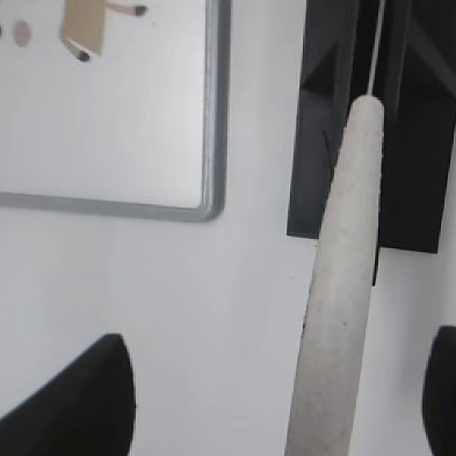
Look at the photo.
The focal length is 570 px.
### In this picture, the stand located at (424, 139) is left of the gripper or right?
It's right for the stand located at (424, 139).

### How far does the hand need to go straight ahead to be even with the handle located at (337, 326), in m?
The handle located at (337, 326) is 0.04m ahead.

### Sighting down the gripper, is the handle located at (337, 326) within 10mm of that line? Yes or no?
no

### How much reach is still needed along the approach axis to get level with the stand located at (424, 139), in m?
Around 0.18m forward.

